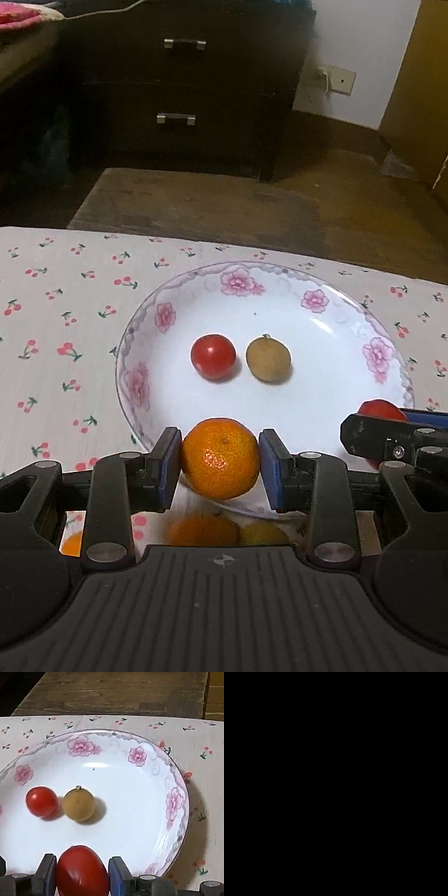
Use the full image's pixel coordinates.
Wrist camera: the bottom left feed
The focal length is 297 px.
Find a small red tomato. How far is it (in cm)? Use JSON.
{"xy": [42, 801], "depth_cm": 25.8}
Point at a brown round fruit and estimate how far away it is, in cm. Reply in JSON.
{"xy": [79, 805], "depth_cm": 24.5}
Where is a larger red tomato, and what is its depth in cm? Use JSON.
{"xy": [82, 881], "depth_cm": 12.9}
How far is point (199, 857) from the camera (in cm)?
21.1
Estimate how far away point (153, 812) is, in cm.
23.6
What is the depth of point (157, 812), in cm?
23.3
